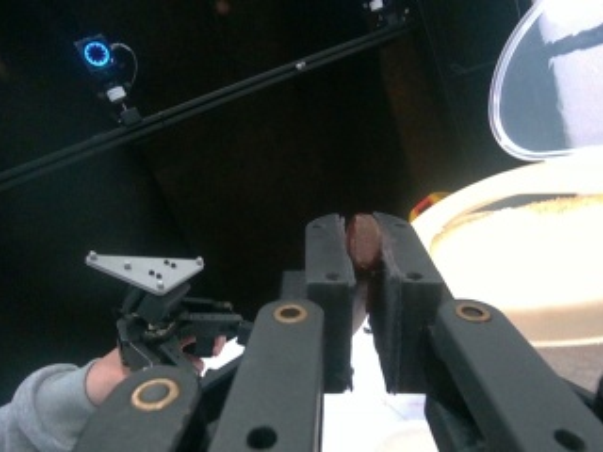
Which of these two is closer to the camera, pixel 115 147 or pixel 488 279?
pixel 488 279

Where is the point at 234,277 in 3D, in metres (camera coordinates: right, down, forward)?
(-0.214, 0.168, 1.336)

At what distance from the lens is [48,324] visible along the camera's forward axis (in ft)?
3.779

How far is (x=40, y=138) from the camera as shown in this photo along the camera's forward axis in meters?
1.071

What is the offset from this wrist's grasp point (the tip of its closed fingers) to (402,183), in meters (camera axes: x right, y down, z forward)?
(0.372, -0.168, 1.438)

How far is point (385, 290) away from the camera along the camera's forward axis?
0.085 m

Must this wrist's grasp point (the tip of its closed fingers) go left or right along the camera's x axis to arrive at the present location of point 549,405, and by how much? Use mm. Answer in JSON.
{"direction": "right", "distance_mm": 17}

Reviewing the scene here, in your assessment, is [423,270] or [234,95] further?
[234,95]

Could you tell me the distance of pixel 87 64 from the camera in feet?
3.459

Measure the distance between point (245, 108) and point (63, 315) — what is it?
31.14 inches

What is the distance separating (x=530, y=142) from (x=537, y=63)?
6.0 centimetres

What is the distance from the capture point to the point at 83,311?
1180 mm

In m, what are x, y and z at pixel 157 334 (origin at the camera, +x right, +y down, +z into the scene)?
(-0.122, 0.092, 0.352)

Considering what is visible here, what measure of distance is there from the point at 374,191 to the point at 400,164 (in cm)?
15.1

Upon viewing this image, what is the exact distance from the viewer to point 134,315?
0.351 meters

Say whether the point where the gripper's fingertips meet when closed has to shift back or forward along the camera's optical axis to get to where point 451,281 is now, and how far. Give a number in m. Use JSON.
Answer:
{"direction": "forward", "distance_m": 0.112}

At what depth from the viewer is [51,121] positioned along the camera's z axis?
42.36 inches

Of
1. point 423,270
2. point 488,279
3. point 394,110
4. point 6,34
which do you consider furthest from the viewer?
point 394,110

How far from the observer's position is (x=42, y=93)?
1.061m

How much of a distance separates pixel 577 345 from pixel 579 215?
125mm

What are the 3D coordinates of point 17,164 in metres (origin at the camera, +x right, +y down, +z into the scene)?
(-0.715, -0.155, 1.060)

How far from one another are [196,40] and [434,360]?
1288 millimetres

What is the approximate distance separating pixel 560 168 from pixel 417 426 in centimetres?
20.9

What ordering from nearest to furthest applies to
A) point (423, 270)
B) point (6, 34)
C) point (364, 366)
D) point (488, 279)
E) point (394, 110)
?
point (423, 270) → point (488, 279) → point (364, 366) → point (6, 34) → point (394, 110)

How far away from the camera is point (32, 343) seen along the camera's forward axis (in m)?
1.143

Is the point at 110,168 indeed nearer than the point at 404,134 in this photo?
Yes

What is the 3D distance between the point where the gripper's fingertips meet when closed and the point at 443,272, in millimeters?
151
